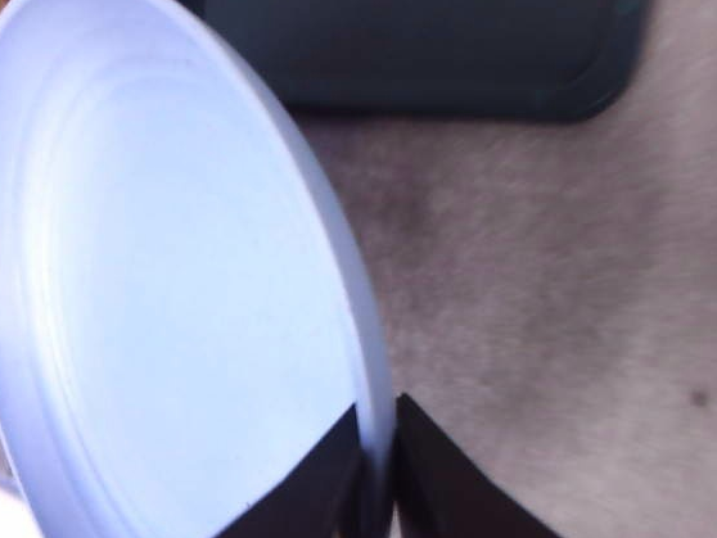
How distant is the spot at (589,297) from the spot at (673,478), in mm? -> 65 millimetres
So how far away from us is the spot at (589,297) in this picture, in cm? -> 20.5 centimetres
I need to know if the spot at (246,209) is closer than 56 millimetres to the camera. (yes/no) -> no
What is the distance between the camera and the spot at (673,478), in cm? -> 18.8 centimetres
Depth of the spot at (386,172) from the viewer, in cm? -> 24.8 centimetres
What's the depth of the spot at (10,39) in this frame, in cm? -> 16.4 centimetres
